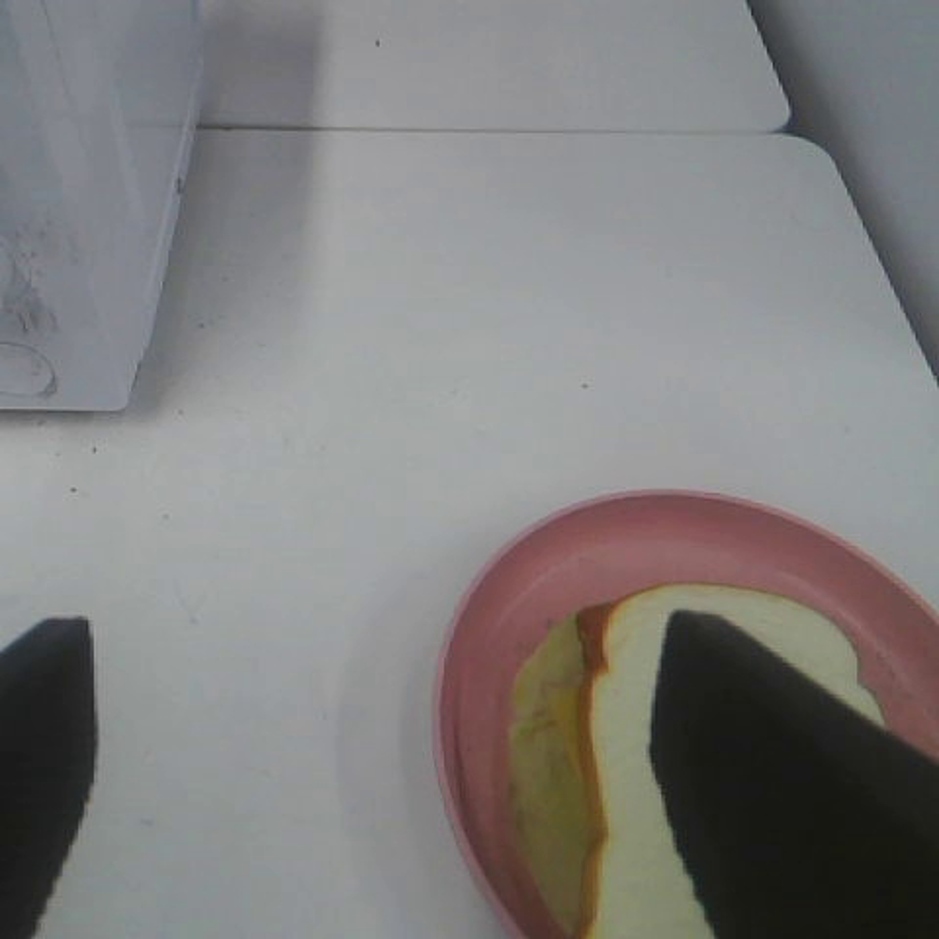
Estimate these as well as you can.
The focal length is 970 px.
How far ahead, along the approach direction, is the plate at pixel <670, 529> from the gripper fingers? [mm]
Something like 275 mm.

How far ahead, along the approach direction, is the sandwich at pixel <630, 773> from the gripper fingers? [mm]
Something like 158 mm.

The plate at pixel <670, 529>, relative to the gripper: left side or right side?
Looks like right.

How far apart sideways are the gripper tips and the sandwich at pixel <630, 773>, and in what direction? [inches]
Just about 3.4 in to the right.

